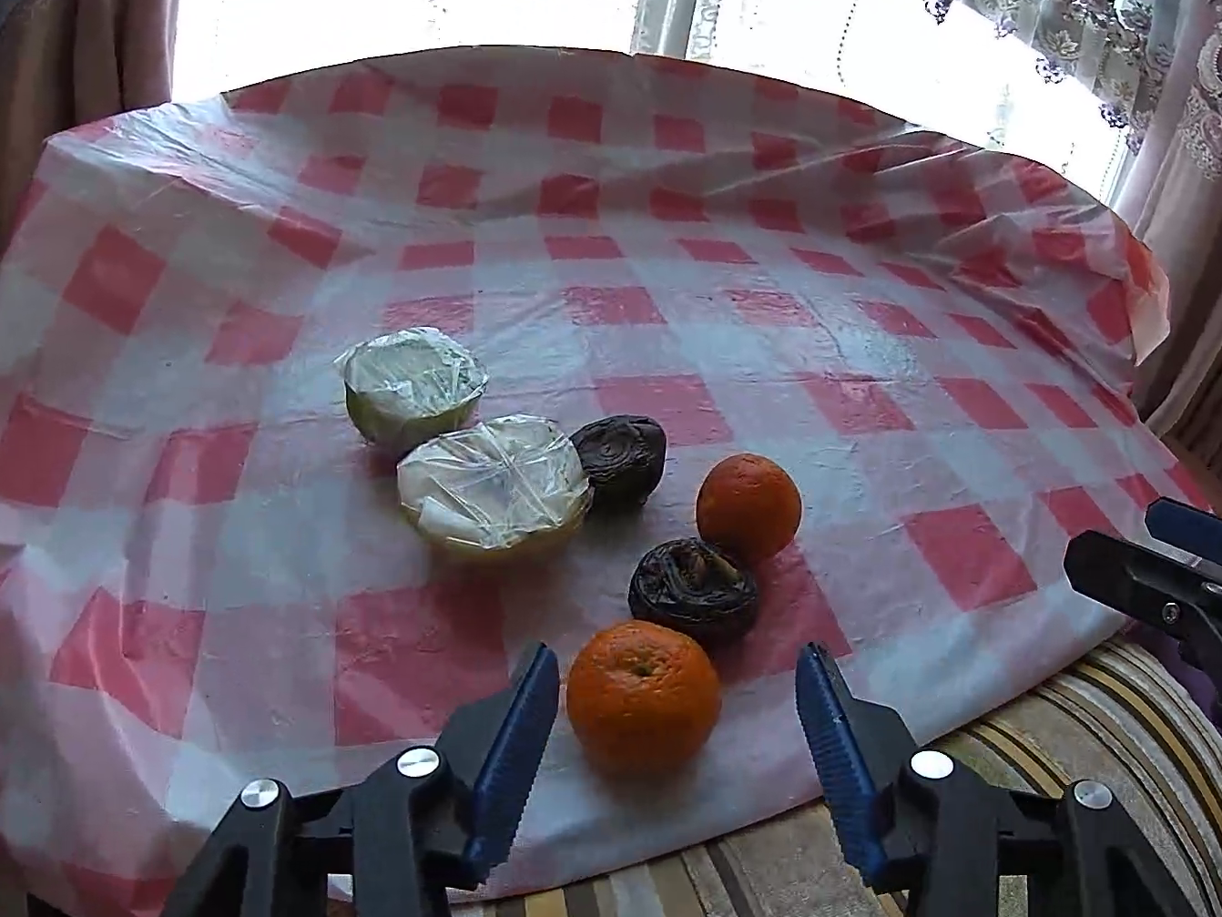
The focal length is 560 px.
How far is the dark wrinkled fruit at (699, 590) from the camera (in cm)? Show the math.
Real size ≈ 4.0 cm
Opposite edges: (638, 567), (757, 612)
Apparent size = √((757 - 638)² + (612 - 567)²) = 127 px
Depth = focal length · real size / apparent size = 560 · 4.0 / 127 = 17.6 cm
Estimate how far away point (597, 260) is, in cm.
38.0
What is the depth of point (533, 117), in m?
0.44
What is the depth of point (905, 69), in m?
0.57
